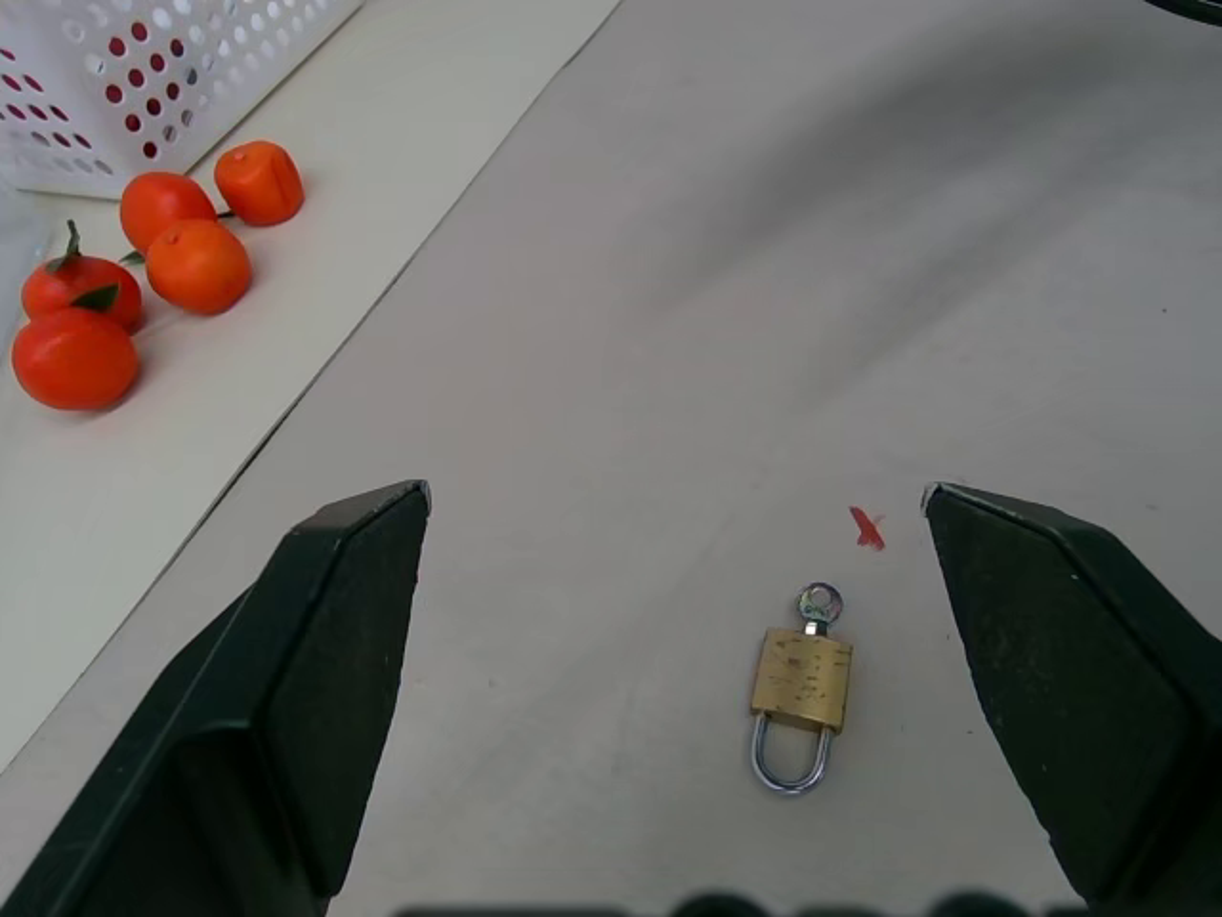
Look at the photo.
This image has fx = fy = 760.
(1) To pick up the brass padlock at (799,692), how wide is it across? Use a full sentence.
Solution: Side to side, the width of the brass padlock at (799,692) is about 0.022 m.
(2) longest dimension the brass padlock at (799,692)
Use a full sentence.
Solution: The physical length of the brass padlock at (799,692) comes to roughly 0.054 m.
